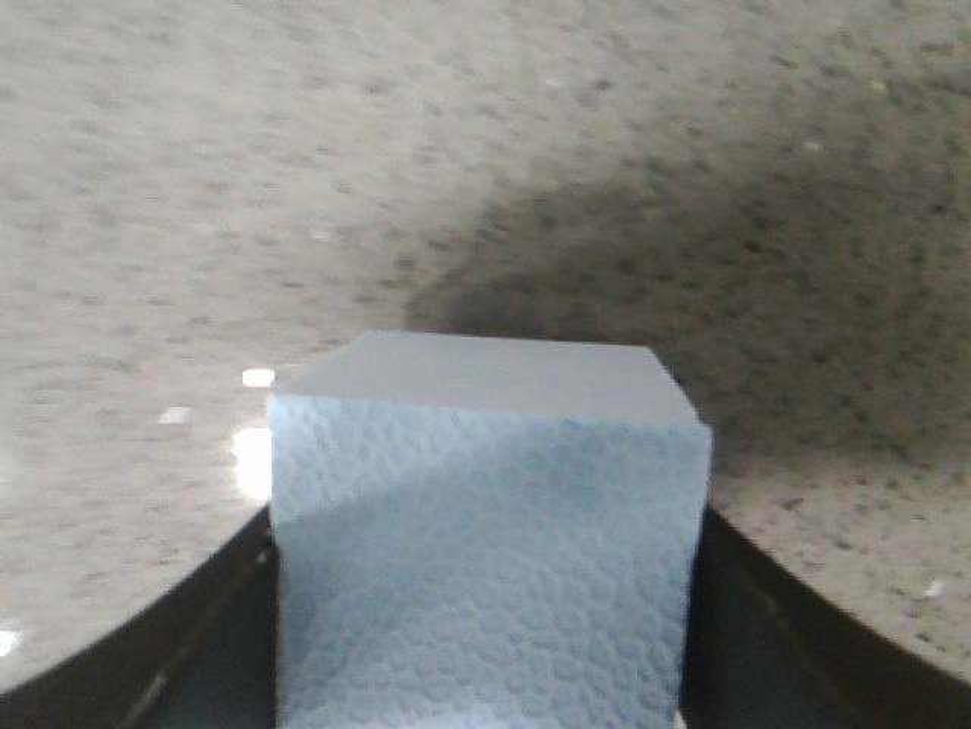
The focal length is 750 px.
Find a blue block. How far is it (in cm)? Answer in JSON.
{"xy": [487, 508], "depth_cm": 10.2}
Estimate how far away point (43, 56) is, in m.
0.169
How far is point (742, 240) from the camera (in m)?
0.159
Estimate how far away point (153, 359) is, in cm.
18.0
